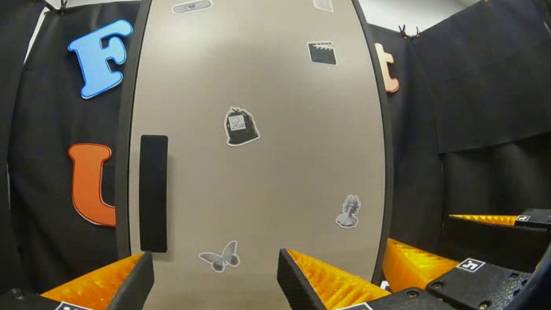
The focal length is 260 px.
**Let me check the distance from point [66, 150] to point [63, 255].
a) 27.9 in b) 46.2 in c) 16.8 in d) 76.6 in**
c

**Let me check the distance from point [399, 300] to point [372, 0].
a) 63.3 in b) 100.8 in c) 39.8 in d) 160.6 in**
a

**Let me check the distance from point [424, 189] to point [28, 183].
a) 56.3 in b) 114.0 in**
a

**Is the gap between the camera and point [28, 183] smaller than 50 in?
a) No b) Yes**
b

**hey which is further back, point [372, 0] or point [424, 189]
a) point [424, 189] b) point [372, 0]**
b

